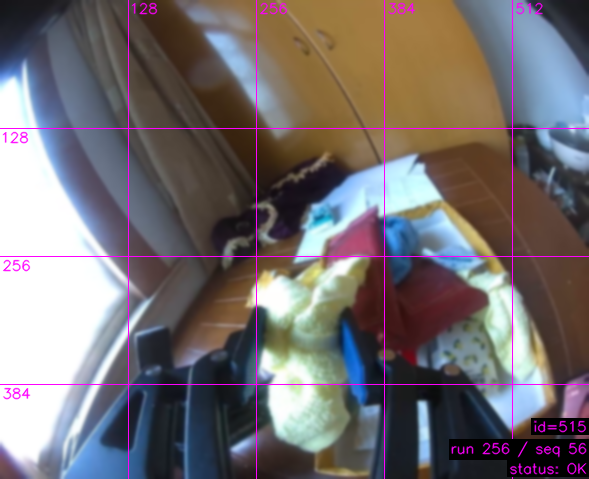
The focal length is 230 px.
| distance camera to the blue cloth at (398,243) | 0.203 m |
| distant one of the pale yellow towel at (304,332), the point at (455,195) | the point at (455,195) |
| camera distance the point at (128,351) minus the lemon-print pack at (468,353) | 0.228 m |
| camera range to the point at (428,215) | 0.282 m |
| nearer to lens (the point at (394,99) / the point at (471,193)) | the point at (471,193) |
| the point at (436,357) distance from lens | 0.134 m |
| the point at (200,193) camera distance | 0.542 m |
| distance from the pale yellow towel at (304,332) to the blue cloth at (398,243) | 0.144 m |
